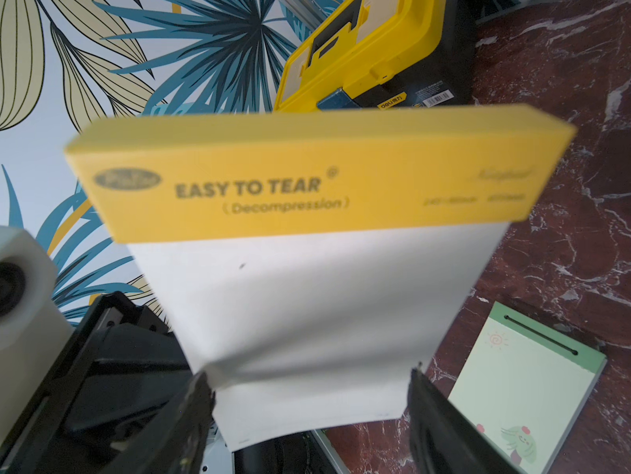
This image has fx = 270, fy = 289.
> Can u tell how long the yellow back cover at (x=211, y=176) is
9.4 cm
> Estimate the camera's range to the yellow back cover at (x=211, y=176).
5.1 cm
